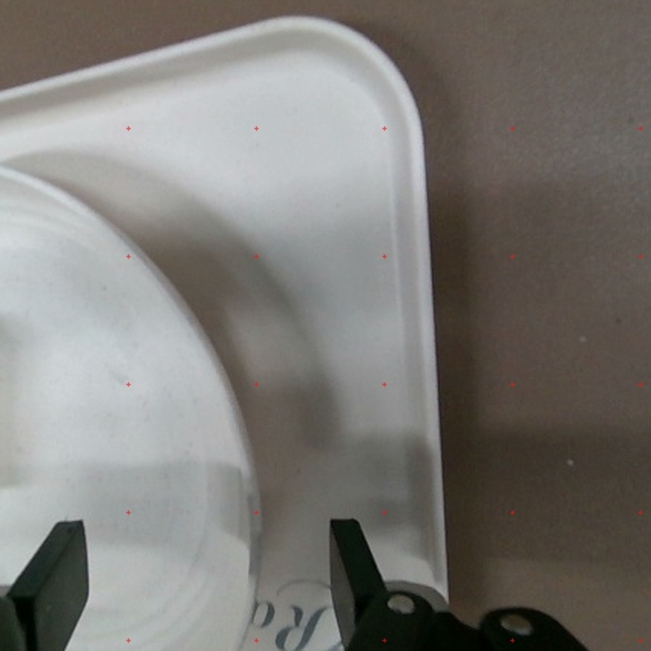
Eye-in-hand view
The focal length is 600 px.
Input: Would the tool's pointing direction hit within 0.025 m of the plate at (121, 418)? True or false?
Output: False.
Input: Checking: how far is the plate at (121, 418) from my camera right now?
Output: 0.200 m.
